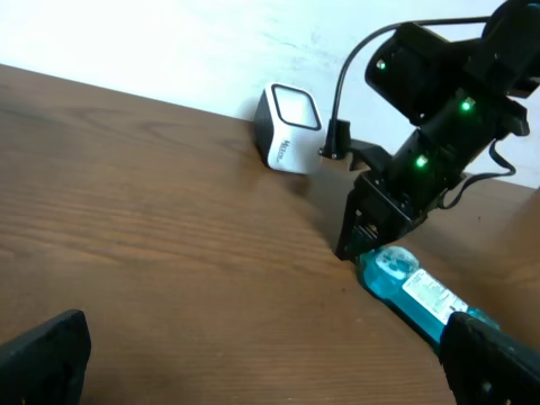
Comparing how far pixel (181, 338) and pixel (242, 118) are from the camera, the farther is pixel (242, 118).
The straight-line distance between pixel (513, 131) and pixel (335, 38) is 34 cm.
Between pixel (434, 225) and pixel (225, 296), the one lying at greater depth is pixel (434, 225).
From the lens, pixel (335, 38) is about 57 cm away.
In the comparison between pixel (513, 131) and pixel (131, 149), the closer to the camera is pixel (513, 131).
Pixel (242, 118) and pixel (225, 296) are 37 cm apart.
